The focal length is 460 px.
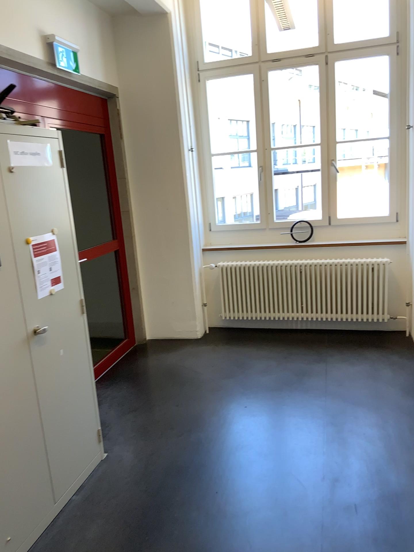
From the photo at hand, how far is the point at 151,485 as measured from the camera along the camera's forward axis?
2455 millimetres

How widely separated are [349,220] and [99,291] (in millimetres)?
2627

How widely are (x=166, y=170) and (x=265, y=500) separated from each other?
9.92 ft

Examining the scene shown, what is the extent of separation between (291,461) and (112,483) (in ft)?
3.25

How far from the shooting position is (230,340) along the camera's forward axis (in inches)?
178

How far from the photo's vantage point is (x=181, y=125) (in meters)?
4.26

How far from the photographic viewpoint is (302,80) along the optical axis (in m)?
4.46

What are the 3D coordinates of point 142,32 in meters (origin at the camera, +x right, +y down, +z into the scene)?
(-0.57, -2.13, 4.12)

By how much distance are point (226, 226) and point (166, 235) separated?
76 cm

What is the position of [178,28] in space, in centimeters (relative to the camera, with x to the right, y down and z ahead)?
(-25, -221, 420)

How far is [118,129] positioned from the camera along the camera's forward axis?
14.0 ft

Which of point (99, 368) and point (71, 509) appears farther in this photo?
point (99, 368)

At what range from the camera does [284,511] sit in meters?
2.20

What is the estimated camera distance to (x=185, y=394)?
3.46 meters

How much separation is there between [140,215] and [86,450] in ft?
8.20

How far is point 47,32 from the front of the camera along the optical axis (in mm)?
3166

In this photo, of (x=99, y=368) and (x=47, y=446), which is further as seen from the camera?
(x=99, y=368)

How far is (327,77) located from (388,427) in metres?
3.13

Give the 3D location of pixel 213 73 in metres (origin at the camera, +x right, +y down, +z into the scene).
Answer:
(0.07, -1.94, 4.53)

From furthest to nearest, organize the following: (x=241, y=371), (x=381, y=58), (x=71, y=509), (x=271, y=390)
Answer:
1. (x=381, y=58)
2. (x=241, y=371)
3. (x=271, y=390)
4. (x=71, y=509)

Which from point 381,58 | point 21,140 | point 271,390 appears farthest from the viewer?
point 381,58

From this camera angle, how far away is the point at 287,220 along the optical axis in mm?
4809

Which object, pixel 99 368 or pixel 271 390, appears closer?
pixel 271 390
